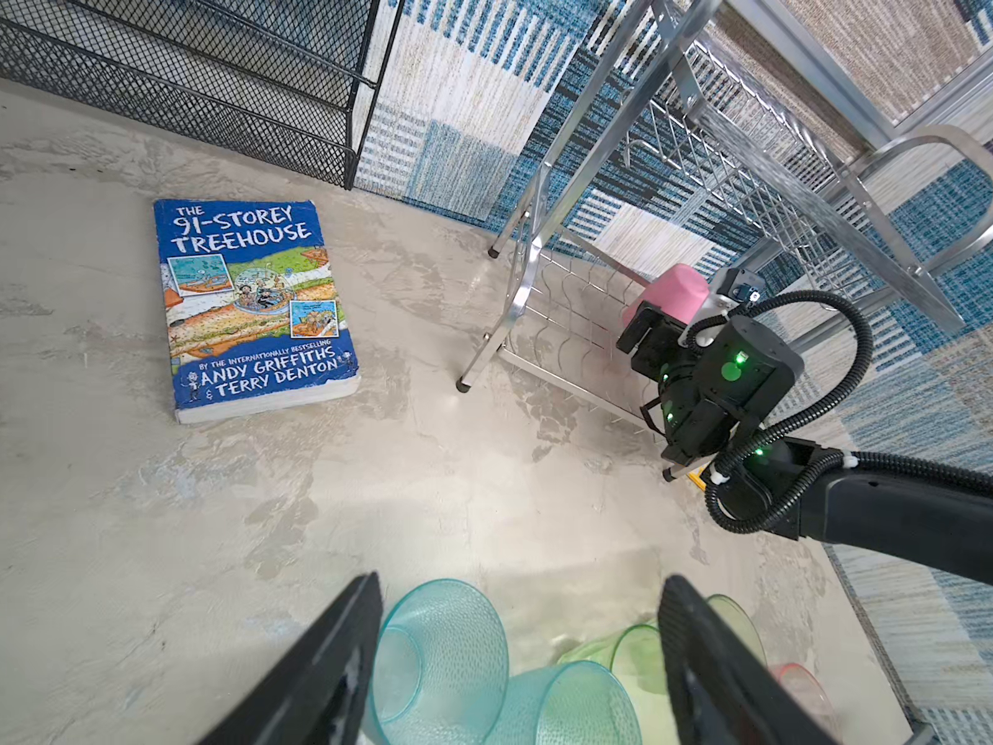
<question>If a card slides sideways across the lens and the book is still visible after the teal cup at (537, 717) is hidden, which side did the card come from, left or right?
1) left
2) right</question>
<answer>2</answer>
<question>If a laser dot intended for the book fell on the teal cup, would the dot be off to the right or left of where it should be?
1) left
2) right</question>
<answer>2</answer>
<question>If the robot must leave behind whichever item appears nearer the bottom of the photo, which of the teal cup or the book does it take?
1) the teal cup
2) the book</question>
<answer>2</answer>
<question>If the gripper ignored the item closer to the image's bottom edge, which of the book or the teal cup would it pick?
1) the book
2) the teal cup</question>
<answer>1</answer>
